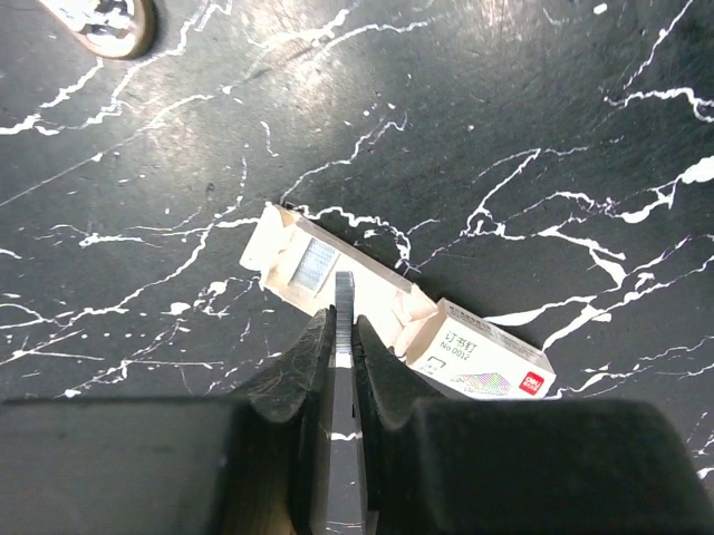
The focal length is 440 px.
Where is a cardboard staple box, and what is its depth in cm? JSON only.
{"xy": [296, 255], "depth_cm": 16.8}
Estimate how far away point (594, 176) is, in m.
0.161
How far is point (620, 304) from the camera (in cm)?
18.1
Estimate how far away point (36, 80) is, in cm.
15.8
